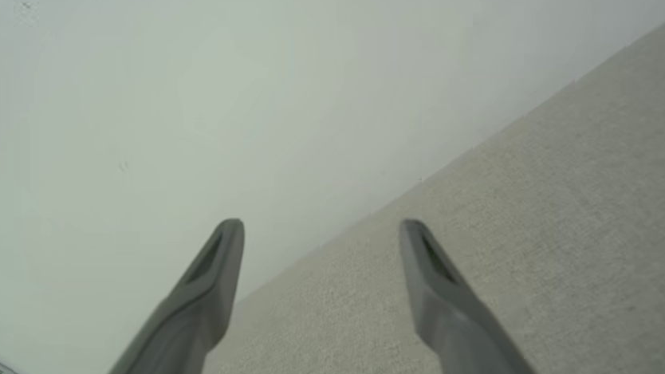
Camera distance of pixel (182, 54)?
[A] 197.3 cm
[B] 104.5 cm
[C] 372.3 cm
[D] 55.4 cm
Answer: [D]
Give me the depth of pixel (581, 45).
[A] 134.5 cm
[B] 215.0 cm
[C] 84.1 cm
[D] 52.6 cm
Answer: [D]
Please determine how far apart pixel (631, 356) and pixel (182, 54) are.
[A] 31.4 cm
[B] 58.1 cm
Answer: [B]
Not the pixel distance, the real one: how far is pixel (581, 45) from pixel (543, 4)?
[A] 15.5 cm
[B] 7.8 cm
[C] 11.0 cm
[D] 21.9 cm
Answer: [B]
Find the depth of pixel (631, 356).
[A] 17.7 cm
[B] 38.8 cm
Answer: [A]
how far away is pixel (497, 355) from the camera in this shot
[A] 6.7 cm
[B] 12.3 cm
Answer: [A]
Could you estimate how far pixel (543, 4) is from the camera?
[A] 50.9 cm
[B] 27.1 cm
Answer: [A]
